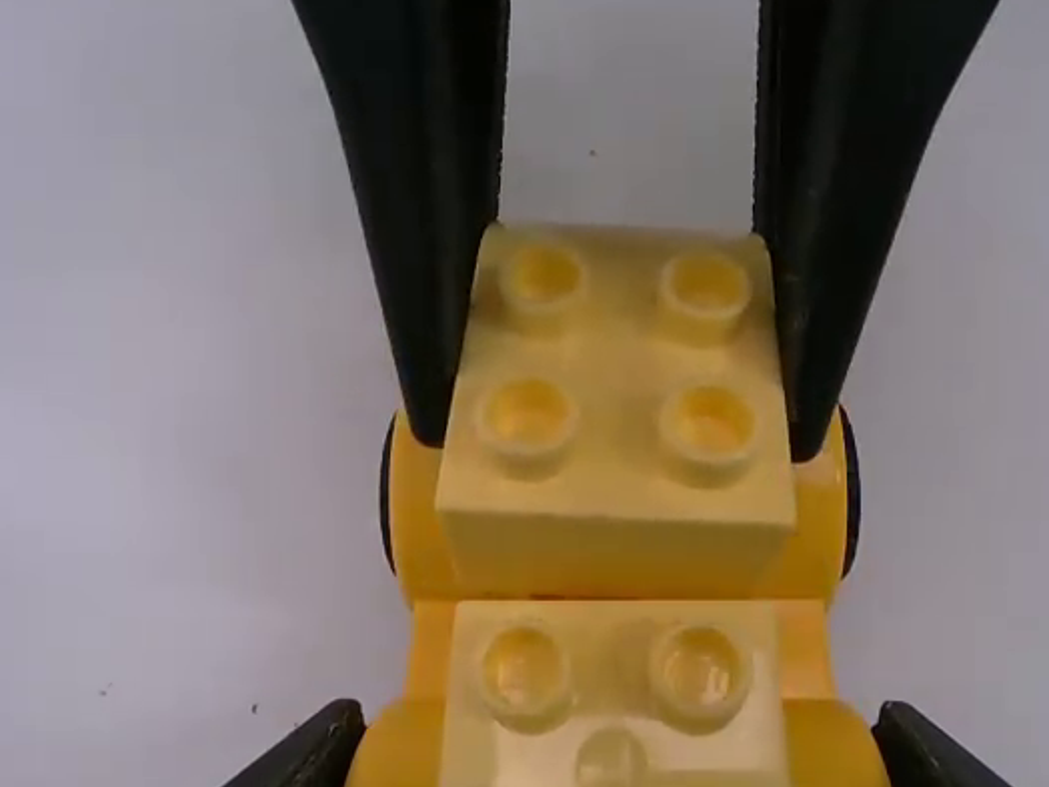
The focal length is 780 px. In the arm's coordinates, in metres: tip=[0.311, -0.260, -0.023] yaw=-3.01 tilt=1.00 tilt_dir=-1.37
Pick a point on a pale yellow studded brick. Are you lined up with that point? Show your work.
Pale yellow studded brick: at (611, 707)
Where the gripper would land if lowered straight down: (611, 747)
Offset right in the picture ≈ 0.002 m
Offset up in the picture ≈ -0.001 m
Picture right, in the arm's axes = (cos(yaw), sin(yaw)) = (cos(-3.01), sin(-3.01)) = (-0.991, -0.131)
Picture up, in the arm's axes = (-sin(yaw), cos(yaw)) = (0.131, -0.991)
Move = offset right × picture right + offset up × picture up = 0.002 × (-0.991, -0.131) + (-0.001) × (0.131, -0.991) = (-0.002, 0.001) m
Goal = tip + move = (0.311, -0.260) + (-0.002, 0.001) = (0.309, -0.259) m
Length of the move = √((-0.002)² + 0.001²) = 0.002 m
Lined up (within 0.02 m)? 0.002 < 0.02, so yes
